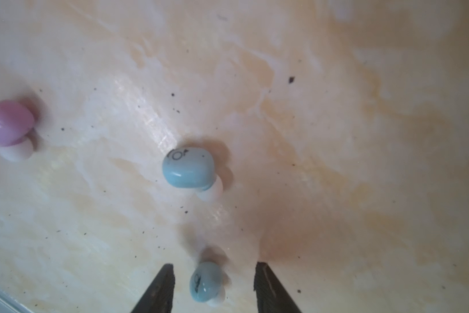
Set the gripper width for the blue earbud: how wide is it? Around 0.018 m
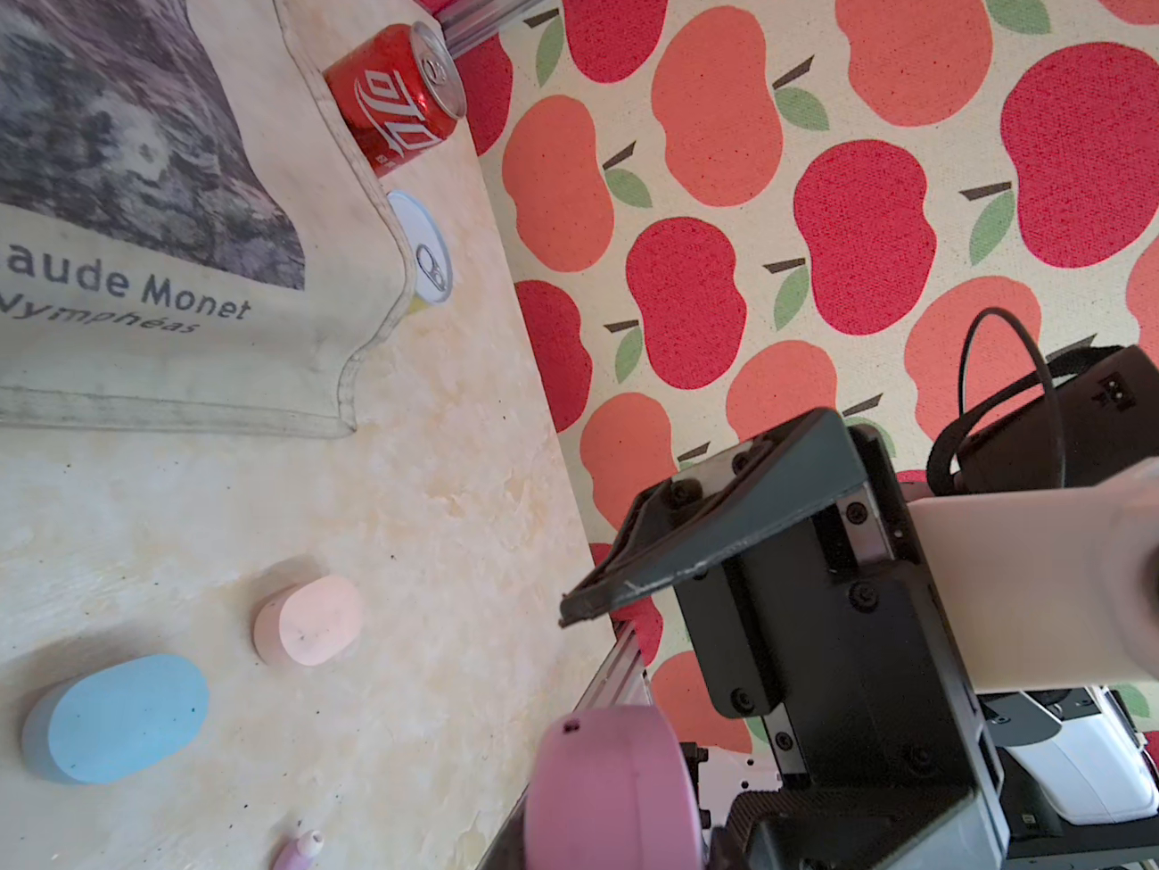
Set the gripper width for the can: how wide is it? Around 0.081 m
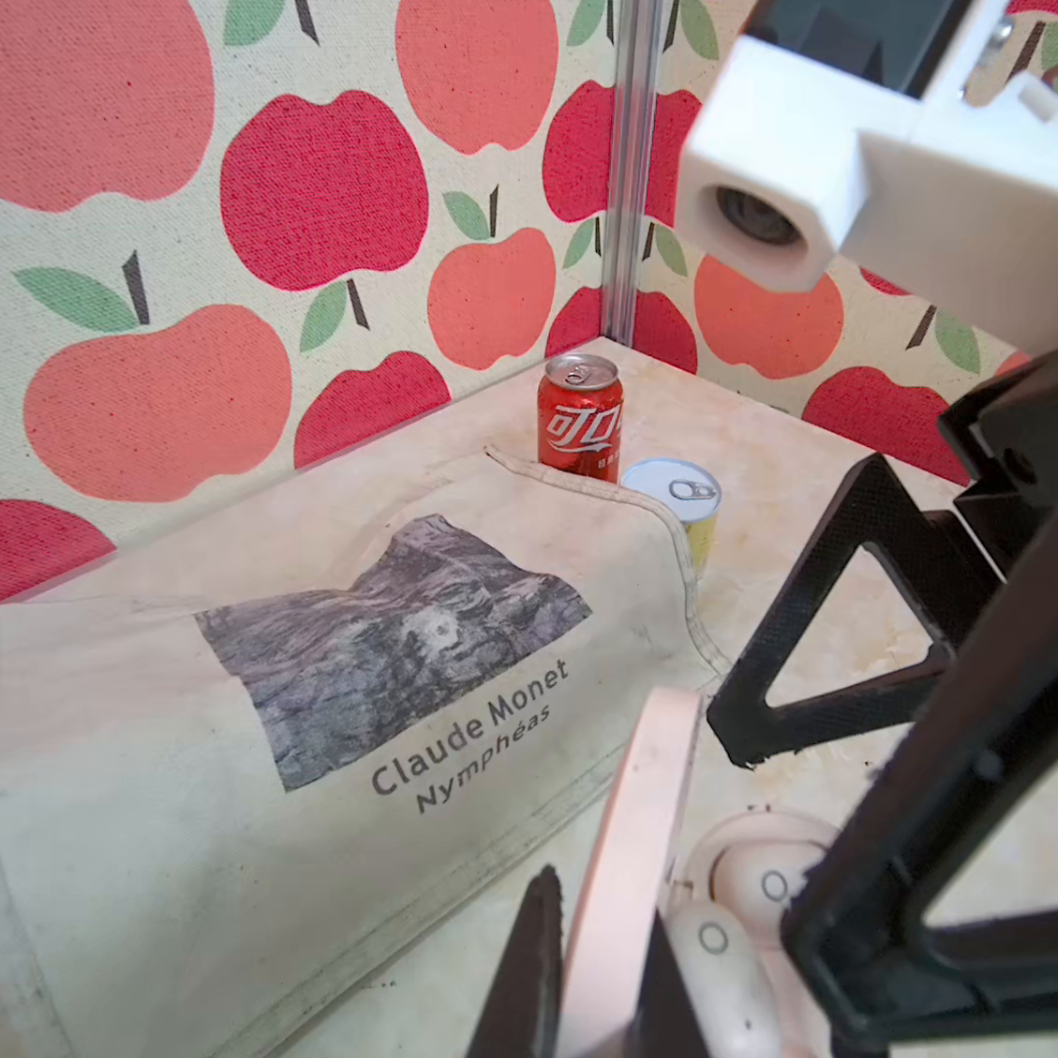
Set the gripper width for the red can: how wide is it? Around 0.062 m
